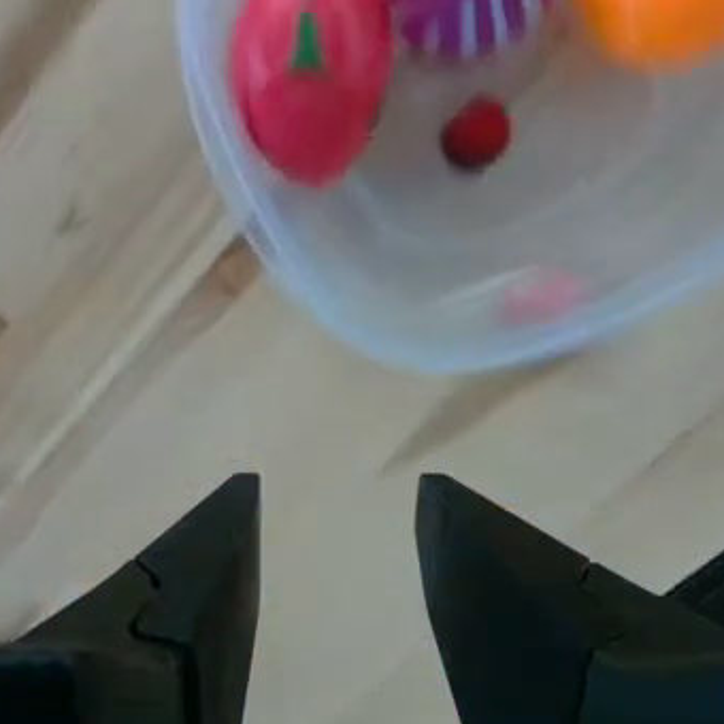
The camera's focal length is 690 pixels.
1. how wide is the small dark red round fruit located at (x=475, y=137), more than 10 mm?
Yes.
